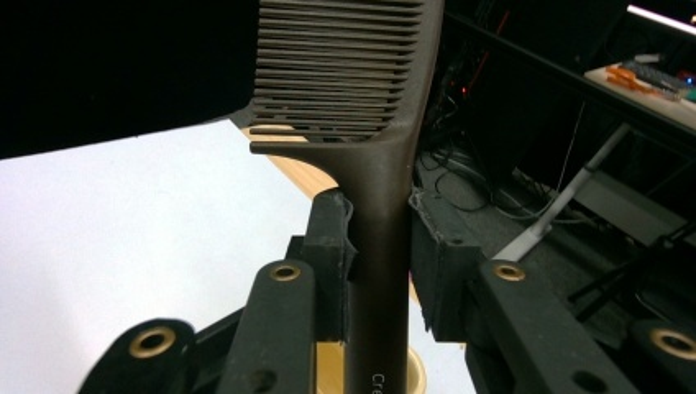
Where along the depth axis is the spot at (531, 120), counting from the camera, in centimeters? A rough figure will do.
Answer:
136
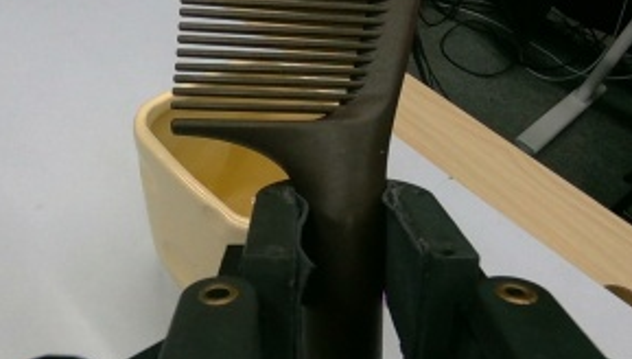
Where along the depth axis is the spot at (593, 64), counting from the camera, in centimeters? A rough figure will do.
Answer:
158
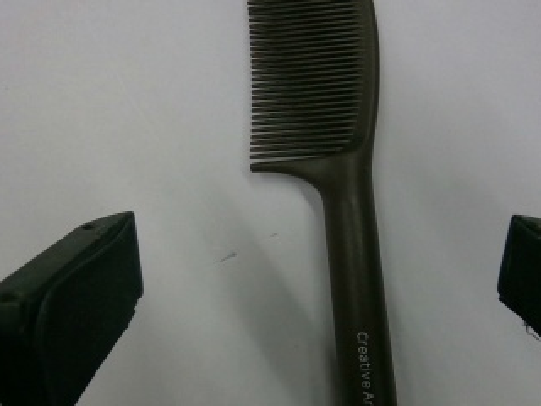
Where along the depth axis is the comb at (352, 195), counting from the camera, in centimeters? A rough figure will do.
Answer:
13
